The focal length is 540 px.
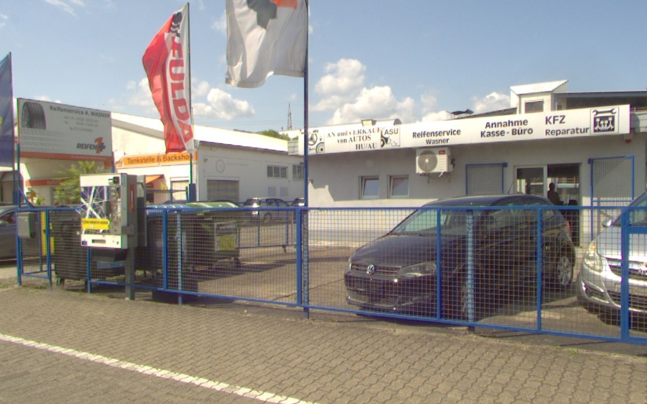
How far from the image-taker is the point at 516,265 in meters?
5.01

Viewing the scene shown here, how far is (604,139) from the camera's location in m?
13.0

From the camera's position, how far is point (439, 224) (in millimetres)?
5399

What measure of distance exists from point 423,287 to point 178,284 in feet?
12.6

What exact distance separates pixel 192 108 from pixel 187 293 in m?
6.91

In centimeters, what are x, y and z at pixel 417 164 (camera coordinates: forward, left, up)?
(1492, -261, 101)

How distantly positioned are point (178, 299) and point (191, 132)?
6.01 meters

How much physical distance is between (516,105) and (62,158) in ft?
242

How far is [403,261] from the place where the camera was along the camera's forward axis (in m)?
5.60

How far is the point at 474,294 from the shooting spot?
5229 millimetres

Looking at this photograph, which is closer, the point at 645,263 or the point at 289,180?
the point at 645,263

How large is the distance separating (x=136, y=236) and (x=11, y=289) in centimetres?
296

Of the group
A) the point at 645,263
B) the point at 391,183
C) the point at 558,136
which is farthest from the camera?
the point at 391,183

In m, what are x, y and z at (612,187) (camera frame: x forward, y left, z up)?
(12.87, -6.93, 0.34)

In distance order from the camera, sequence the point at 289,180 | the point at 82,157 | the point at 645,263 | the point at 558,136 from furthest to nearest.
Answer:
1. the point at 289,180
2. the point at 558,136
3. the point at 82,157
4. the point at 645,263

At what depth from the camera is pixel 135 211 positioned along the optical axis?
766 centimetres

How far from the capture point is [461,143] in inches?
554

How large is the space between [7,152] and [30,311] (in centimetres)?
1227

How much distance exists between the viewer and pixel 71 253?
28.7ft

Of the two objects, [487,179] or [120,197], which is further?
[487,179]

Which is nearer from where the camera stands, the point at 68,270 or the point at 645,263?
the point at 645,263

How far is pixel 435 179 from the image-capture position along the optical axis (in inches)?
599

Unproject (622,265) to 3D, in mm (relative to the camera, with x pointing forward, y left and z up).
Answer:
(4743, -2649, -538)
